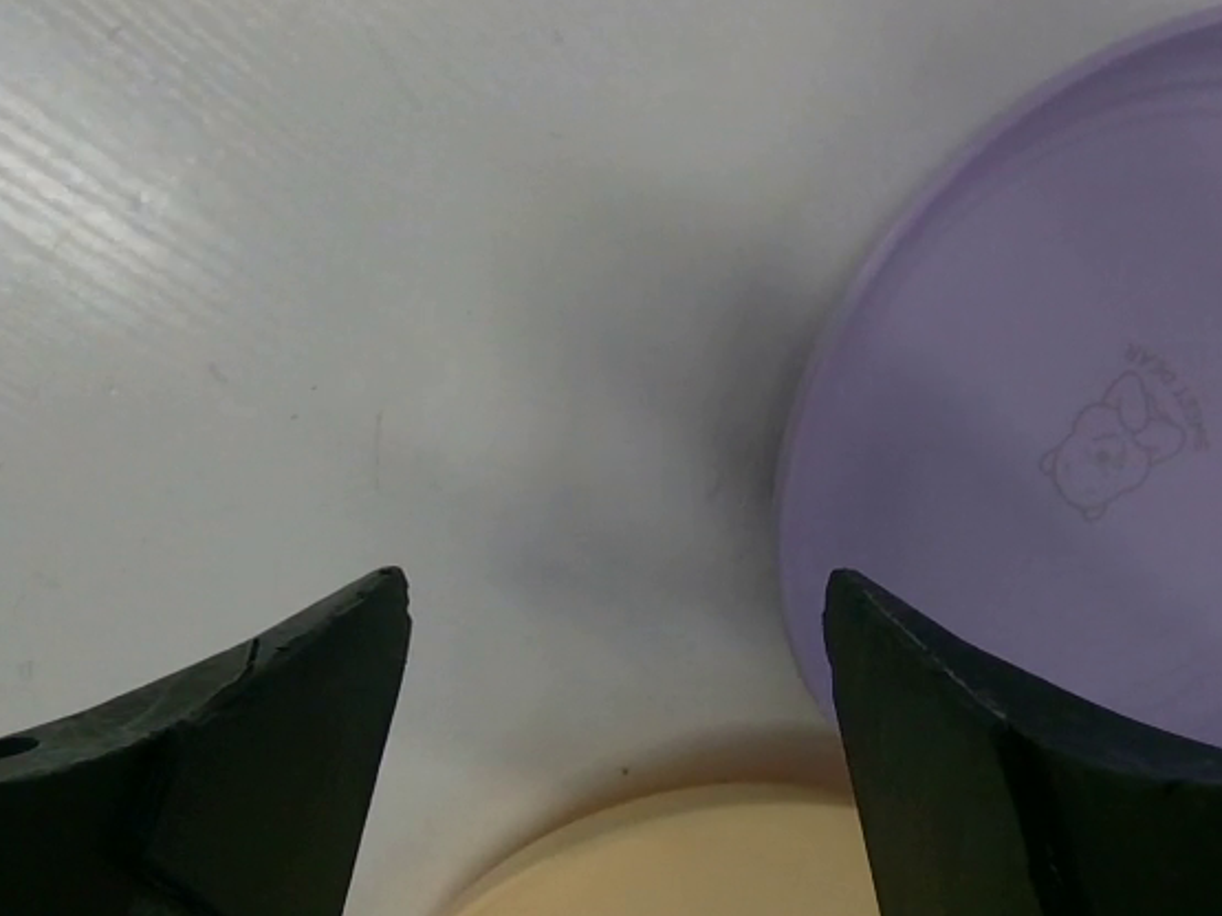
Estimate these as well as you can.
Input: Would the cartoon at (1121, 439) make it through a 0.05 metres-wide passage? True or false?
Output: true
Input: between the yellow plate at (721, 897) and the purple plate at (1057, 434) which is further from camera
Output: Comparing the purple plate at (1057, 434) and the yellow plate at (721, 897), the more distant object is the yellow plate.
Input: Depth reading at the cartoon at (1121, 439)? Roughly is fine.
Output: The depth of the cartoon at (1121, 439) is 0.22 metres.
